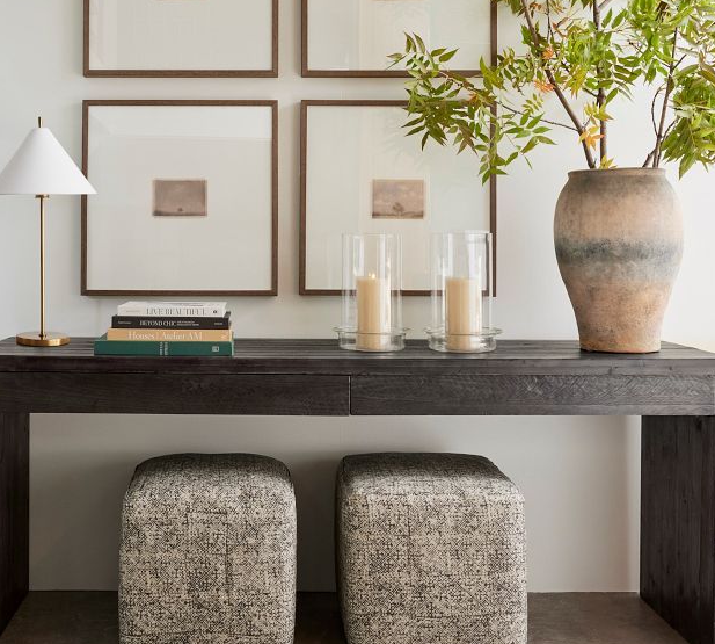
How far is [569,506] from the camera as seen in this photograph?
104 inches

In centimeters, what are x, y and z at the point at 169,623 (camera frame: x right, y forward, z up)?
(-42, 208, -68)

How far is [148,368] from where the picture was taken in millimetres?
2107

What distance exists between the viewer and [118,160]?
2.57 m

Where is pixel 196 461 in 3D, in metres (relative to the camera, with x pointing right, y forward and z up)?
(-0.41, 2.34, -0.35)

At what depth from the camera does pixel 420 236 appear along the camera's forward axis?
2596 mm

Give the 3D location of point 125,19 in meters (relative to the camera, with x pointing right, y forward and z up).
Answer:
(-0.64, 2.56, 0.83)

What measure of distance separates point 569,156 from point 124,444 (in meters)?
1.49

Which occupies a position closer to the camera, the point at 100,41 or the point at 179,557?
the point at 179,557

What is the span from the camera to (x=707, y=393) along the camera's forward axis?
7.02 ft

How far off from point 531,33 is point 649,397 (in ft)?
3.24

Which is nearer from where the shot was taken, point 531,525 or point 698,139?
point 698,139

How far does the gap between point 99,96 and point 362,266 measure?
35.4 inches

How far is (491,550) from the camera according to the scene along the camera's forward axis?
210cm

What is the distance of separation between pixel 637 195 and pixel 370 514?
98 cm

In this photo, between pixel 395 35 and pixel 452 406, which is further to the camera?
pixel 395 35

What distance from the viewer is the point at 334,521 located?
8.44ft

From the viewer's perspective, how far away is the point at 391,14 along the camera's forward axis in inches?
101

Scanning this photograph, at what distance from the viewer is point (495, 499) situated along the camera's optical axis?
2.11 m

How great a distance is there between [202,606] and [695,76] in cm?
171

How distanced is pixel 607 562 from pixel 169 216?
158 centimetres
